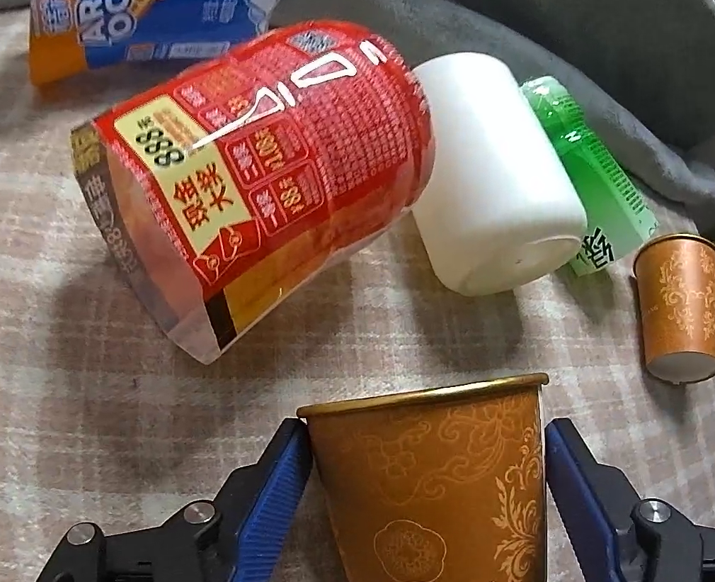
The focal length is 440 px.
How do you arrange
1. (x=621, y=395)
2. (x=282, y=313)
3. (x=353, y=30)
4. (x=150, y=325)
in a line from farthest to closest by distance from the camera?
(x=621, y=395)
(x=282, y=313)
(x=150, y=325)
(x=353, y=30)

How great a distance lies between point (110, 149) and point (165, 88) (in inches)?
0.96

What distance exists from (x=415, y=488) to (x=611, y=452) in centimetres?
16.6

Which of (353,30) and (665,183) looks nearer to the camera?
(353,30)

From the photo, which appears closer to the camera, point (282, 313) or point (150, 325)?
point (150, 325)

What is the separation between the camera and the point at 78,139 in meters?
0.104

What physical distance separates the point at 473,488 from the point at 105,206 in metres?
0.144

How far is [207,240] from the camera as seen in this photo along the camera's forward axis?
0.088 m

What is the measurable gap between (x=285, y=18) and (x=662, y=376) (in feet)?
1.099

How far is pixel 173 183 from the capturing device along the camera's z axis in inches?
3.25

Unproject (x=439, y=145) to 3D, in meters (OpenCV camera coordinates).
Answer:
(0.032, -0.059, 0.168)

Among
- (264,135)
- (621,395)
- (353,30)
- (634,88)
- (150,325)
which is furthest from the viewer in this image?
(634,88)

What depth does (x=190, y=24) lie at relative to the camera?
0.164m

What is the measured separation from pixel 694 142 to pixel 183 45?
1.737ft

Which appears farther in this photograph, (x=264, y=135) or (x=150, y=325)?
(x=150, y=325)

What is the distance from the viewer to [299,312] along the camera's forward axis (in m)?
0.167

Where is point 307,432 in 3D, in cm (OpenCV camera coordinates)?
(-1.4, 3.8, 11.5)

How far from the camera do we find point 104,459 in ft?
0.374

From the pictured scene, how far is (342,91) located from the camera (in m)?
0.108

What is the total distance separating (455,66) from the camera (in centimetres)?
17.2

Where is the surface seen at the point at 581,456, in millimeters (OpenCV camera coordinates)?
(51, 39, 87)

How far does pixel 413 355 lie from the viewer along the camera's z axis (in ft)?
0.582

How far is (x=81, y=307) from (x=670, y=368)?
1.026 ft
